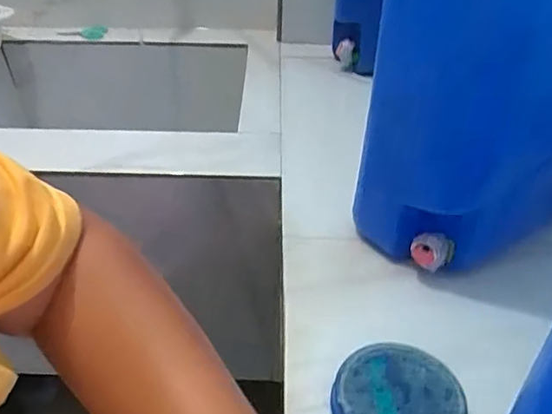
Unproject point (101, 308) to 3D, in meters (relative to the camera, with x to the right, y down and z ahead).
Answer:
(-0.112, 0.066, 0.344)

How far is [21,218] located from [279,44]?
105.0cm

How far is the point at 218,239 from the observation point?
0.93 m

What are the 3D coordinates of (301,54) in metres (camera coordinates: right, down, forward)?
(0.056, -0.342, 1.244)

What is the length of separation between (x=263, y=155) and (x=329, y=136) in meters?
0.43

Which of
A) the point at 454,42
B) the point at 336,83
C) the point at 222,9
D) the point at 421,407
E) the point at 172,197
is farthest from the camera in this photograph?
the point at 222,9

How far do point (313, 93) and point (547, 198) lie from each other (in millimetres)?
719

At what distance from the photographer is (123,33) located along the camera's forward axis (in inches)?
50.91

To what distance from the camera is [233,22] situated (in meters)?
1.43

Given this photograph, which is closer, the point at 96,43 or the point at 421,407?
the point at 421,407

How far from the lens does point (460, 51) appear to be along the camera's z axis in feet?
1.92

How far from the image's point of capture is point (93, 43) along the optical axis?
4.360 feet

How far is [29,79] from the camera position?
4.401 feet

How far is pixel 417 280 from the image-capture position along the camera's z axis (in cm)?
67.4

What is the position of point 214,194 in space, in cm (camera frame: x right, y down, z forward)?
(-9.9, -1.9, 86.9)

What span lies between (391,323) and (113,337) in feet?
1.21

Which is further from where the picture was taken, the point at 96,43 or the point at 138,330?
the point at 96,43

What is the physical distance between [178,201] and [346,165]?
20.76 inches

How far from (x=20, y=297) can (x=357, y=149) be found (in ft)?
3.42

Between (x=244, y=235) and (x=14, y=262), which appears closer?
(x=14, y=262)

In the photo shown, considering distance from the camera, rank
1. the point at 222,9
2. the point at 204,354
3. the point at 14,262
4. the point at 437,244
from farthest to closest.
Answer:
1. the point at 222,9
2. the point at 437,244
3. the point at 204,354
4. the point at 14,262

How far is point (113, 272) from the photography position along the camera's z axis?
35.6cm

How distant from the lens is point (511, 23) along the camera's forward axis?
54.4cm
